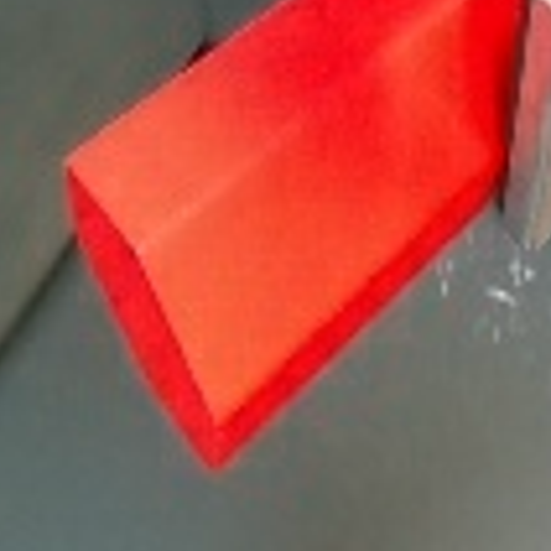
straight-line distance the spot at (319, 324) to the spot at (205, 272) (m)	0.02
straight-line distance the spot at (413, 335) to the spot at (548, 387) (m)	0.06
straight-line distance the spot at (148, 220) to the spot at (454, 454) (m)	0.23
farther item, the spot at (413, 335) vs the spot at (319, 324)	spot at (413, 335)
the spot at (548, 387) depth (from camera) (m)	0.33
